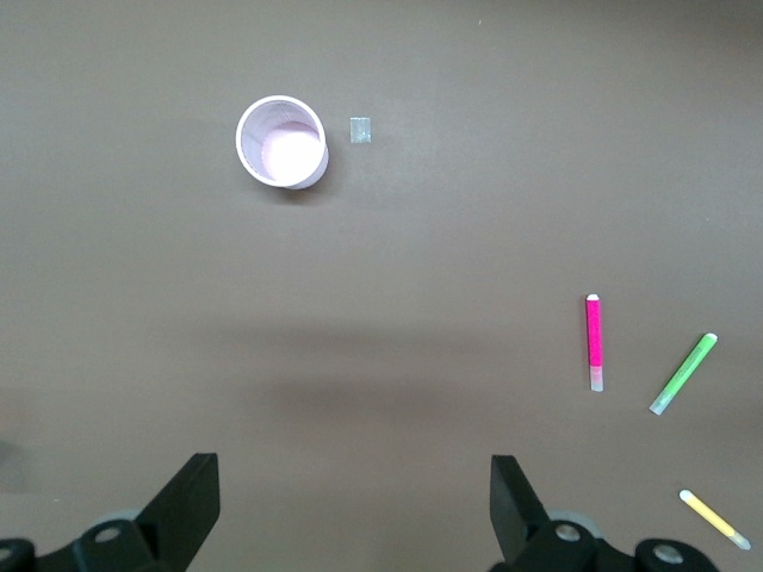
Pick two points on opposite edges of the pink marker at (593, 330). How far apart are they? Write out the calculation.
True size ≈ 13.5 cm
Edges: (592, 294), (597, 391)
Size in the image = √((597 − 592)² + (391 − 294)²) = 97 px
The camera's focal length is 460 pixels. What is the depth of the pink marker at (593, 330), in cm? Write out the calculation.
Distance from the camera = focal length × true size ÷ size in the image = 460 × 13.5 ÷ 97 = 64.0 cm
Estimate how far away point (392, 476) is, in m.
0.629
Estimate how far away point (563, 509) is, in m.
0.649
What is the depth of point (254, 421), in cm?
60.9
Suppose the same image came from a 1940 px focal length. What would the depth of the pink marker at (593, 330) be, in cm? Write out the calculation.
Distance from the camera = focal length × true size ÷ size in the image = 1940 × 13.5 ÷ 97 = 270.0 cm
